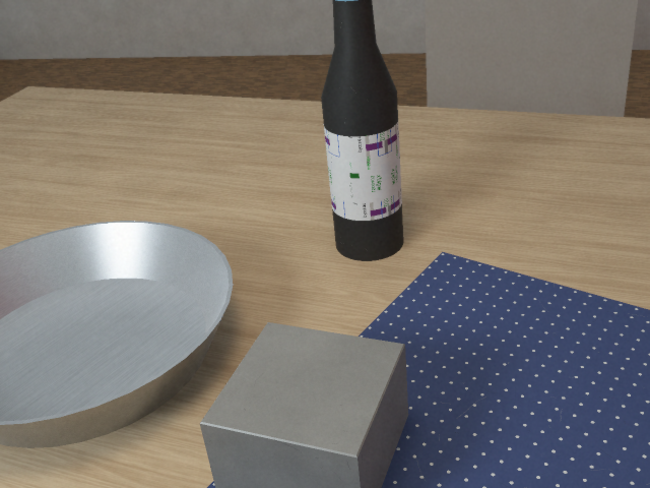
Prompt: From where this photo was taken, how far away is the point at (79, 385)? [inches]
Response: Approx. 21.0 inches.

Prompt: What's the depth of the point at (93, 339) in this frame? [inches]
Response: Approx. 22.8 inches.

Prompt: How much distance separates the camera from the box near (309, 412)? [inches]
Response: Approx. 16.2 inches.

Prompt: In this image, is the point at (34, 254) over 60 inches away from the camera? True or false?
Response: False.

Prompt: Is the point at (406, 109) at less than 25 inches from the camera? True or false?
Response: False.

